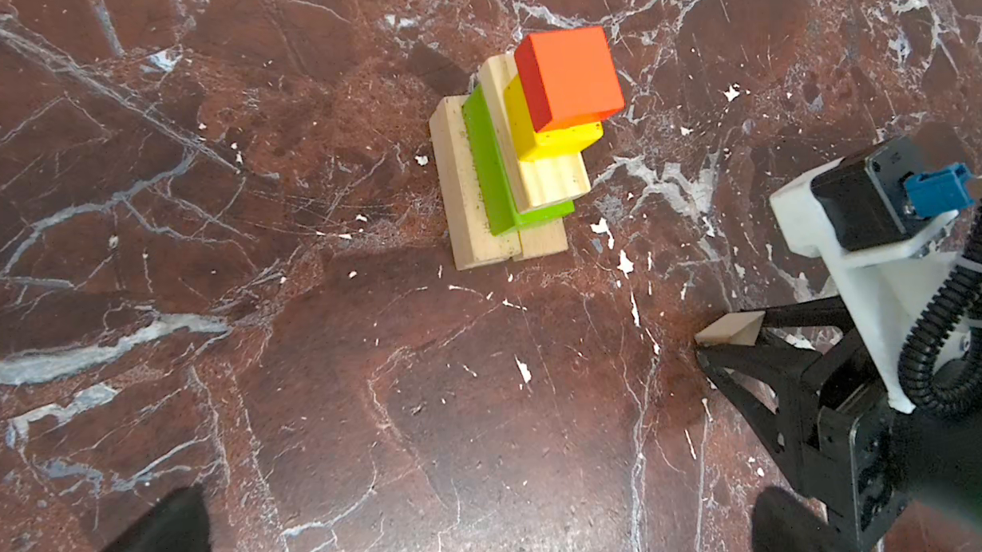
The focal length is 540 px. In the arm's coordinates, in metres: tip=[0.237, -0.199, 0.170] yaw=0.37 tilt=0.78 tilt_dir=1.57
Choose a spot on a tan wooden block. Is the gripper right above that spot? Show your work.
Tan wooden block: pixel (481, 249)
Spot straight below the gripper: (357, 425)
Gap right in the picture ≈ 0.049 m
Gap up in the picture ≈ 0.073 m
Picture right, in the arm's axes = (cos(yaw), sin(yaw)) = (cos(0.37), sin(0.37)) = (0.932, 0.362)
Picture up, in the arm's axes = (-sin(yaw), cos(yaw)) = (-0.362, 0.932)
Move = gap right * picture right + gap up * picture up = 0.049 * (0.932, 0.362) + 0.073 * (-0.362, 0.932) = (0.019, 0.086) m
Target = tip + move = (0.237, -0.199) + (0.019, 0.086) = (0.256, -0.113) m
Distance to move = sqrt(0.019^2 + 0.086^2) = 0.088 m
Lined up (within 0.02 m)? 0.088 >= 0.02, so no
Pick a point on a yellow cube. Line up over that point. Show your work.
Yellow cube: pixel (555, 143)
Spot straight below the gripper: (357, 425)
Gap right in the picture ≈ 0.056 m
Gap up in the picture ≈ 0.100 m
Picture right, in the arm's axes = (cos(yaw), sin(yaw)) = (cos(0.37), sin(0.37)) = (0.932, 0.362)
Picture up, in the arm's axes = (-sin(yaw), cos(yaw)) = (-0.362, 0.932)
Move = gap right * picture right + gap up * picture up = 0.056 * (0.932, 0.362) + 0.100 * (-0.362, 0.932) = (0.016, 0.113) m
Target = tip + move = (0.237, -0.199) + (0.016, 0.113) = (0.253, -0.086) m
Distance to move = sqrt(0.016^2 + 0.113^2) = 0.114 m
Already lined up (within 0.02 m)? 0.114 >= 0.02, so no
